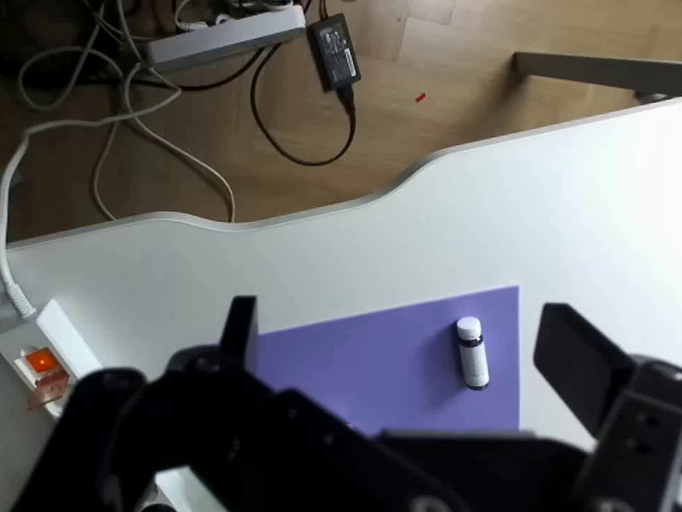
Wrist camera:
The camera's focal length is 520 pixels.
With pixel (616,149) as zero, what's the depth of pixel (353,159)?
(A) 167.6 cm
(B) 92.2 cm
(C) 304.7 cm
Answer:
(B) 92.2 cm
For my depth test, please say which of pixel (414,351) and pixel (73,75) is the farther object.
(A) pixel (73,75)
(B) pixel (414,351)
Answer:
(A) pixel (73,75)
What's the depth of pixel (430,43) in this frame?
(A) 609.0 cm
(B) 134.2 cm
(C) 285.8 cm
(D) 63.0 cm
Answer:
(B) 134.2 cm
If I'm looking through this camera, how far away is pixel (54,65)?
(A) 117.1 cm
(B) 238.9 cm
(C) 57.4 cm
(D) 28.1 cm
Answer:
(A) 117.1 cm
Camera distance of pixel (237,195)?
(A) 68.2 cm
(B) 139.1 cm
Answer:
(B) 139.1 cm
